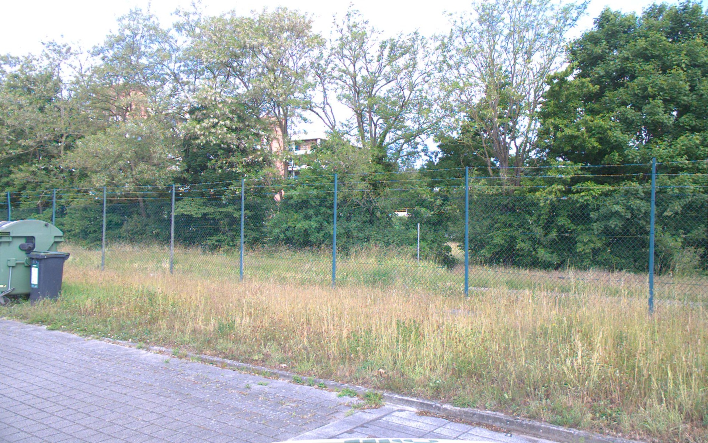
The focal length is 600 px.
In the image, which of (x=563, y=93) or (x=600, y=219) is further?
(x=563, y=93)

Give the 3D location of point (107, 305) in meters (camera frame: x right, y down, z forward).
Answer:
(-3.99, 1.32, 9.42)

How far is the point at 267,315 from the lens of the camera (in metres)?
7.32

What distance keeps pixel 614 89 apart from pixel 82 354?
68.7 feet

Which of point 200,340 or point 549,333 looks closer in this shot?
point 549,333

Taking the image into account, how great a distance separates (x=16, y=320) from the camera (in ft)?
29.0

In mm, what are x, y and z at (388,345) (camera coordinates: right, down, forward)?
(303, 1274, 6231)

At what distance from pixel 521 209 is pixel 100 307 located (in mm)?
18500

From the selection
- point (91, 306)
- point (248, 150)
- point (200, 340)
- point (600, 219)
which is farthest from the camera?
point (248, 150)

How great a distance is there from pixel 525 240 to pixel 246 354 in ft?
62.7

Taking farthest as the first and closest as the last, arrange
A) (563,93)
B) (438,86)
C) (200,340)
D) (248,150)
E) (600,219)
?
(248,150)
(438,86)
(563,93)
(600,219)
(200,340)

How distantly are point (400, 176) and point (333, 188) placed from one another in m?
3.61

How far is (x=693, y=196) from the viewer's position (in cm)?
1877

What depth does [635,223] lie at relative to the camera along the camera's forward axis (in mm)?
19741

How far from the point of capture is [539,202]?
70.2 feet

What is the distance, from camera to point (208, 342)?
704 cm

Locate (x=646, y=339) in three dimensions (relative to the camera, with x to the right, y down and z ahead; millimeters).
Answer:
(2796, 1125, 5807)

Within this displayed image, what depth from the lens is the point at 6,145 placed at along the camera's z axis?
157ft

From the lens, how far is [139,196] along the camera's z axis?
3633 cm

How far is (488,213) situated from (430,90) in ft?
17.3

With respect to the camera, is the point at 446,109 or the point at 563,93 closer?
the point at 563,93

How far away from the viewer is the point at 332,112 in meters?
31.3

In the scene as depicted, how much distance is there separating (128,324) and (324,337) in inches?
120
